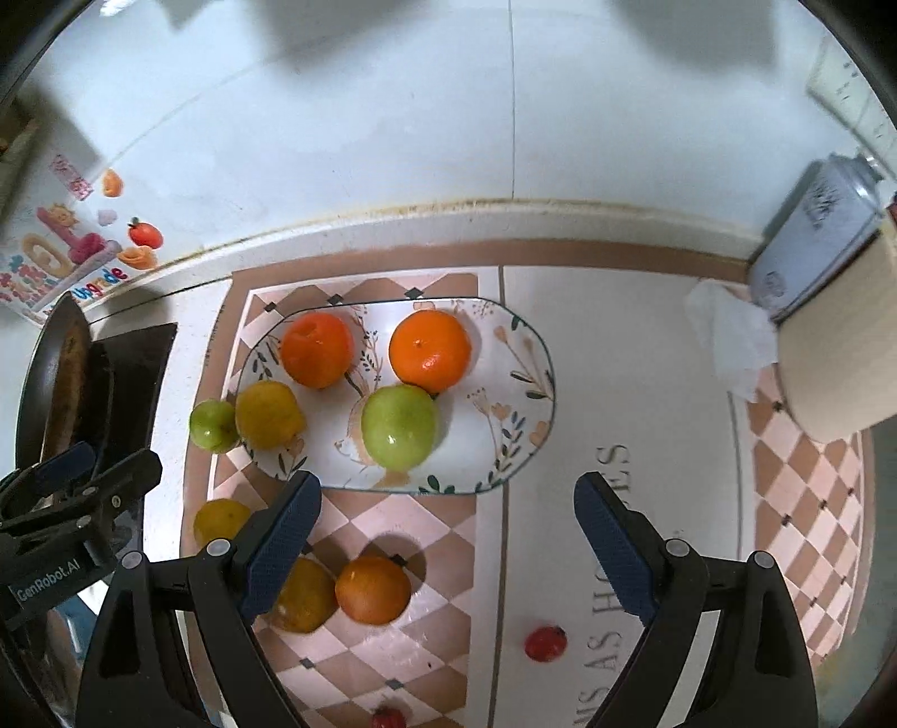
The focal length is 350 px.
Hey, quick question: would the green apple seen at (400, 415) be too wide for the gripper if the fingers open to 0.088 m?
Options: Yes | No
No
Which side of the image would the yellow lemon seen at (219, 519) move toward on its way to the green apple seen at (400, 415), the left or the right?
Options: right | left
right
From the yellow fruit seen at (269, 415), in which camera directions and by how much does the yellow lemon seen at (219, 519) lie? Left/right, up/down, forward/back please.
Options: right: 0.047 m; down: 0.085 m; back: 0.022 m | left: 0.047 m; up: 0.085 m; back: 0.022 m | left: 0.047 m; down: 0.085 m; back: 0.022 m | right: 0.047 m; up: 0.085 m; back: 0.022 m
left: 0.047 m; down: 0.085 m; back: 0.022 m
